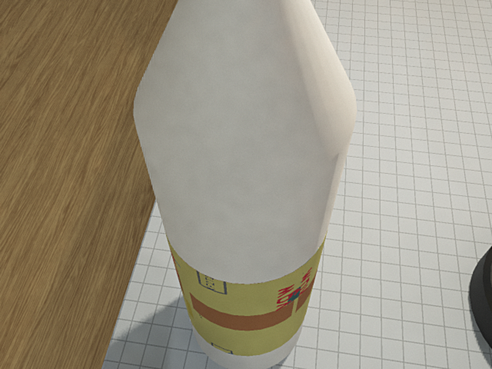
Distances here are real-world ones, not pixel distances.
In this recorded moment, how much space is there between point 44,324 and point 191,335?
88.5 cm

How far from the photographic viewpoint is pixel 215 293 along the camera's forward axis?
243mm

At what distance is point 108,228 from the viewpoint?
1.265 meters

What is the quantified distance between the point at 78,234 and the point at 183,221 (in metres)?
1.142

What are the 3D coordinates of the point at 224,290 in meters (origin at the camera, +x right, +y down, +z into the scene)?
(-0.011, 0.053, 0.237)

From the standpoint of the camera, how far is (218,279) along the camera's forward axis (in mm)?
227

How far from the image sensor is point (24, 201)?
1.317 metres

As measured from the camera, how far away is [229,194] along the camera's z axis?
16.7cm

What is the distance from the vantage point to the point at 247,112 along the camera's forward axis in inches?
5.99

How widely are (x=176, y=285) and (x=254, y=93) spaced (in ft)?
0.899

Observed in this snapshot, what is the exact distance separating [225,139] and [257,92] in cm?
1.9

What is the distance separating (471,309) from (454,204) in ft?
0.334

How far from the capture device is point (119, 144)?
4.717ft

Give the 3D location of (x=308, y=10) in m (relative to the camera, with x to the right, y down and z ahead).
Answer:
(0.020, -0.055, 0.152)

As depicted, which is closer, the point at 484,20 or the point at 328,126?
the point at 328,126

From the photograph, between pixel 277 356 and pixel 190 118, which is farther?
pixel 277 356

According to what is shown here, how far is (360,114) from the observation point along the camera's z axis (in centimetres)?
50.5

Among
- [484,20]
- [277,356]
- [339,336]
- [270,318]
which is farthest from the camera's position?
[484,20]

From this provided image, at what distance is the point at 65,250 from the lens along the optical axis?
1.227 metres

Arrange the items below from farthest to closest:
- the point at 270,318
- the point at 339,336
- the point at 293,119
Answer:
the point at 339,336, the point at 270,318, the point at 293,119

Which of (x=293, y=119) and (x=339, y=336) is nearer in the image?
(x=293, y=119)

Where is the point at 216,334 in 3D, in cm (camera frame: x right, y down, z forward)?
(-1.8, 9.4, 29.8)

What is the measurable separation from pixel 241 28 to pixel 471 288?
327mm
